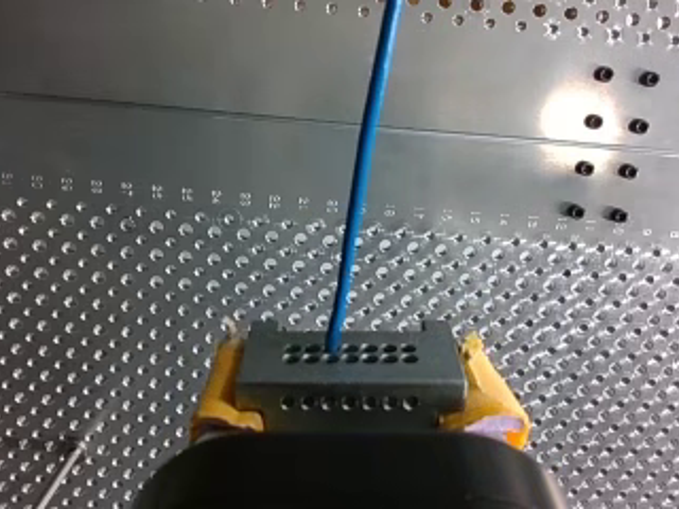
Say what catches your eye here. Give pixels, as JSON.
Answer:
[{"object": "grey connector", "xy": [351, 367]}]

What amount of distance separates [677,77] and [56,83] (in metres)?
0.401

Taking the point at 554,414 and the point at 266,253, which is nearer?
the point at 266,253

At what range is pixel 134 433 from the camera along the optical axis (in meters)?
0.487

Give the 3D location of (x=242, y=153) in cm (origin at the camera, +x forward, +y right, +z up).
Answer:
(43.0, -6.5, 6.7)

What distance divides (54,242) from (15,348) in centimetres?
9.0

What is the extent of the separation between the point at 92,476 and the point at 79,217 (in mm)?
208

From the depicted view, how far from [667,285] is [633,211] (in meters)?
0.063

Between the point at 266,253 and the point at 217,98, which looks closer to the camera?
the point at 217,98

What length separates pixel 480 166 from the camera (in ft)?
1.422

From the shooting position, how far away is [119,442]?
0.489 meters

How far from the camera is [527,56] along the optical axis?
414 mm

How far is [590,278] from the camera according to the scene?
1.500ft

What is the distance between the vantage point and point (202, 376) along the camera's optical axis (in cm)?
47.4

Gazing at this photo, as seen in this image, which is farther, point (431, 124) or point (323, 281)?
point (323, 281)

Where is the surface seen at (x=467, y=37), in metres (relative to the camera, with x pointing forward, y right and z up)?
(0.410, 0.081, 0.138)

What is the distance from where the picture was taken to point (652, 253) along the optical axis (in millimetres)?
452

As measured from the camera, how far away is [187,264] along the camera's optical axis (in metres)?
0.450
